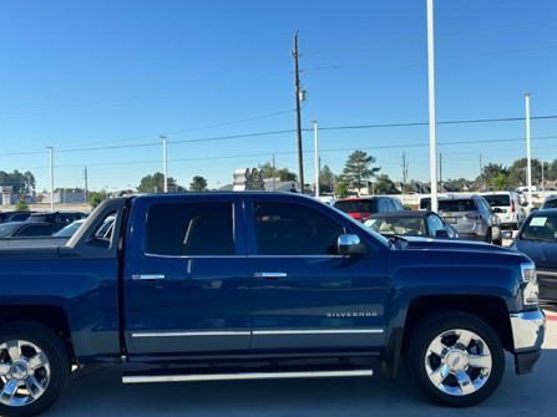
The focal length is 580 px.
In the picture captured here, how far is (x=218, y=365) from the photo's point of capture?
485 cm

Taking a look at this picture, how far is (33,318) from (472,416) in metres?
3.74

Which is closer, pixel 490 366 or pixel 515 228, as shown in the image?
pixel 490 366

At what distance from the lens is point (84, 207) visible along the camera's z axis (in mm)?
76551

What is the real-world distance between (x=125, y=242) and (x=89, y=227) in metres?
0.34

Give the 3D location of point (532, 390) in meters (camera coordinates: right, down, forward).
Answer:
(2.32, 1.66, 5.55)

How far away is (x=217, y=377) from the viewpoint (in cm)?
470

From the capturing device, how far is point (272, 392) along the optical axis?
5458mm

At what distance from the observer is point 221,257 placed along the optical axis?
15.9 ft

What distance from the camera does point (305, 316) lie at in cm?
484

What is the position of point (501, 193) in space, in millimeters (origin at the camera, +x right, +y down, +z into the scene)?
(9043, -620, 24298)

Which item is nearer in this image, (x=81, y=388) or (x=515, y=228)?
(x=81, y=388)

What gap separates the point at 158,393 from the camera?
542 cm

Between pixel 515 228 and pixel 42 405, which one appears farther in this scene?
pixel 515 228

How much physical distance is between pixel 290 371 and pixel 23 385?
7.30ft

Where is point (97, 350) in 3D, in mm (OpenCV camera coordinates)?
(-1484, 1166, 4726)

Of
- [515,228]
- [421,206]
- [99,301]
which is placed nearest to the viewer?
[99,301]

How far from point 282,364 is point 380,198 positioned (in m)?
13.2

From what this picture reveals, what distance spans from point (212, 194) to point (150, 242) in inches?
27.3

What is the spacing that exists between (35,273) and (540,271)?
7.19 metres

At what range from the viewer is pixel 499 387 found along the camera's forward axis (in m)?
5.64

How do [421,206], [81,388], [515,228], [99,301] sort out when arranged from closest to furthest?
1. [99,301]
2. [81,388]
3. [421,206]
4. [515,228]

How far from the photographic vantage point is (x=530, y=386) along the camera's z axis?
18.6 feet
